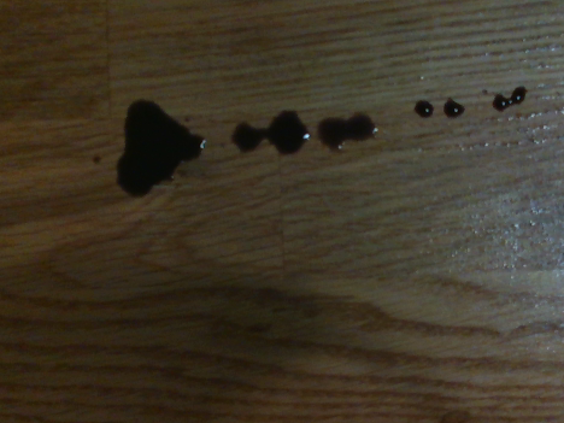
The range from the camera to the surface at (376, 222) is 29.2 centimeters.
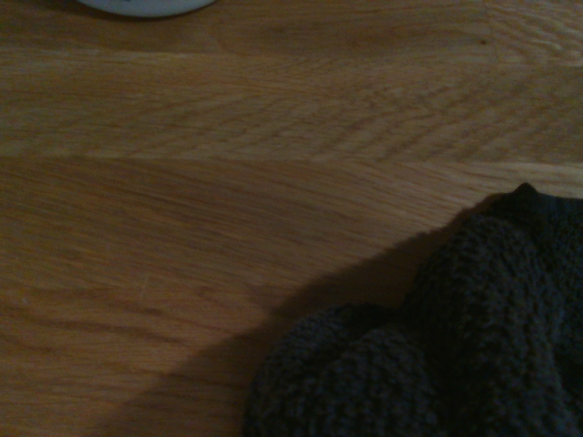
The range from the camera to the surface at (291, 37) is 23.8 centimeters.
